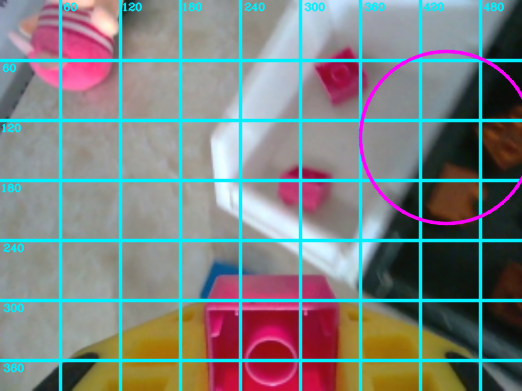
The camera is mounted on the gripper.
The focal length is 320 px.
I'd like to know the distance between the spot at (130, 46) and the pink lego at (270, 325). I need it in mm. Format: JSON {"result_mm": 400}
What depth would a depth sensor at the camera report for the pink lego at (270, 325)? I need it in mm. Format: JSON {"result_mm": 73}
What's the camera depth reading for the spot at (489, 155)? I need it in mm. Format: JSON {"result_mm": 206}
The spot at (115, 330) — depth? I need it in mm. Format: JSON {"result_mm": 304}
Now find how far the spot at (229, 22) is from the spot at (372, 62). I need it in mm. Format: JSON {"result_mm": 157}
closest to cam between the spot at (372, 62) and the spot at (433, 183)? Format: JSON {"result": "spot at (433, 183)"}
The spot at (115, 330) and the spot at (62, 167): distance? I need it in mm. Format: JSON {"result_mm": 201}
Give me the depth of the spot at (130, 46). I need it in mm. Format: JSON {"result_mm": 375}
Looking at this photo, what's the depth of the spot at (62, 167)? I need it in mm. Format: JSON {"result_mm": 374}
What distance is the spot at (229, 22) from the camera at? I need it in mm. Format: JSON {"result_mm": 329}
